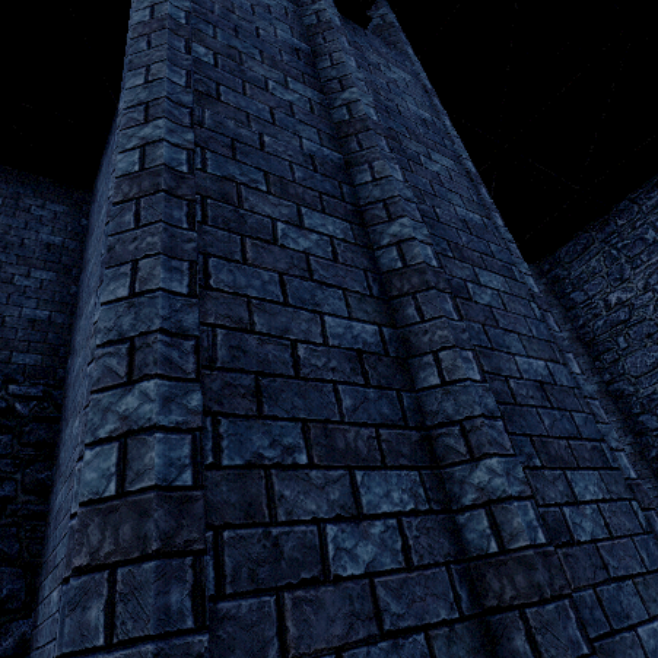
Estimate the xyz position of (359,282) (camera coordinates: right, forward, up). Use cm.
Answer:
(17, 257, 26)

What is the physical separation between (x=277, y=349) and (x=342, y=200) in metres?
1.34

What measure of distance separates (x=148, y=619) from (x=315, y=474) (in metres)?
0.71

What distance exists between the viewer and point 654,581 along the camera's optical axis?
8.53 feet

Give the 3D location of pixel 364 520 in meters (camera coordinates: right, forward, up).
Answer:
(0.13, 1.78, -0.71)

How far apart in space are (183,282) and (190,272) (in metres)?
0.07

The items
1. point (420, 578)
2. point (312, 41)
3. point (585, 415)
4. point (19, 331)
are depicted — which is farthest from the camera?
point (19, 331)

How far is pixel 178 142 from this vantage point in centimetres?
235

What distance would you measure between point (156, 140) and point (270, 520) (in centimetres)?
185

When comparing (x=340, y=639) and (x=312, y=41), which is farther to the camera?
(x=312, y=41)

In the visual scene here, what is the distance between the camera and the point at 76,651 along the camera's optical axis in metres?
1.24

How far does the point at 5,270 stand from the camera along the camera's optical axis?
6.93 m

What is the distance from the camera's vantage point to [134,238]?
1.97 metres

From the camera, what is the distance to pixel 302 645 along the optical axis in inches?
56.4

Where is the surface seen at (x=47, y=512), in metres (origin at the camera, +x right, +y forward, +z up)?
(-3.25, 5.43, -2.11)

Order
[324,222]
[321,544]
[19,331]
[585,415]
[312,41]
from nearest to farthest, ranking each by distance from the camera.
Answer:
[321,544]
[324,222]
[585,415]
[312,41]
[19,331]

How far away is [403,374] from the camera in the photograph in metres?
2.36

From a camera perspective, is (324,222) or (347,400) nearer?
(347,400)

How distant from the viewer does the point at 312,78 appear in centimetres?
372

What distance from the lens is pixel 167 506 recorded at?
142 cm

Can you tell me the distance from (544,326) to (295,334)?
2342mm

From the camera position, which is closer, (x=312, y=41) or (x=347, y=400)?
(x=347, y=400)

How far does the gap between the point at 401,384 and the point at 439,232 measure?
1.58 m
